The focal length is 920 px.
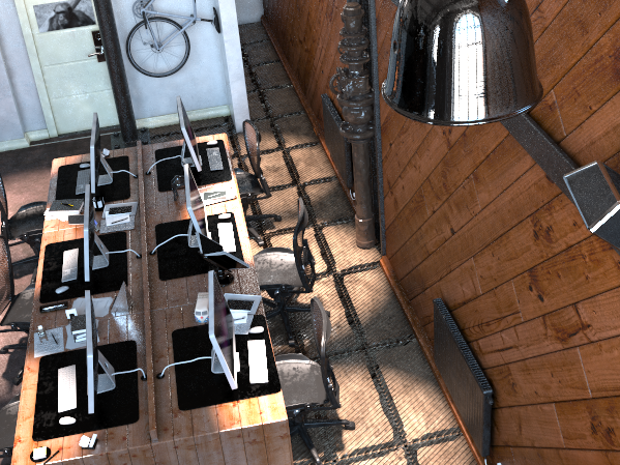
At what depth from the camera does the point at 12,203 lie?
32.5 feet

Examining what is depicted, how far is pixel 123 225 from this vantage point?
796 cm

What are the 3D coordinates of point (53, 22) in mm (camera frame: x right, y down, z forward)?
(-2941, -2407, 10447)

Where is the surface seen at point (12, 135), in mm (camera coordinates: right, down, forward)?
(-3544, -1162, 10920)

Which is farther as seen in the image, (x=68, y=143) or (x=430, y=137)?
(x=68, y=143)

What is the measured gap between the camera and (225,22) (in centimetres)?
1014

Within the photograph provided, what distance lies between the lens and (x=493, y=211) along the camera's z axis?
529 cm

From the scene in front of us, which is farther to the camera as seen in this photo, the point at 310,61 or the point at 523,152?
the point at 310,61

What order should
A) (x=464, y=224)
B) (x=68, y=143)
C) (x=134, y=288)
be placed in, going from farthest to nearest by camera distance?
(x=68, y=143), (x=134, y=288), (x=464, y=224)

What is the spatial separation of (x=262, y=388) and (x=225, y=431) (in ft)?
1.37

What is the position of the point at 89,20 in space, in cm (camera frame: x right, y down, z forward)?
(-254, -245, 1053)

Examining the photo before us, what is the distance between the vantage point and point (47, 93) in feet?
35.6

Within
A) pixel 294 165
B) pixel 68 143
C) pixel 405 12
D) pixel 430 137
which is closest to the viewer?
pixel 405 12

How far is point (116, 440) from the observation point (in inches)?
230

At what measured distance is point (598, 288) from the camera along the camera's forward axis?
410cm

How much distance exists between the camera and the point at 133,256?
7.57 meters

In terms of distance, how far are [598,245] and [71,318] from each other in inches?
163

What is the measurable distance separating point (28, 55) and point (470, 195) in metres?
6.75

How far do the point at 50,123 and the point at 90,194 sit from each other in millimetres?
4039

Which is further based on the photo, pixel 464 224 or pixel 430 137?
pixel 430 137

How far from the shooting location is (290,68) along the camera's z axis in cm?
1211

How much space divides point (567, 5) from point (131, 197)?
5.29 metres

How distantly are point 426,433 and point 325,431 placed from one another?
0.74m
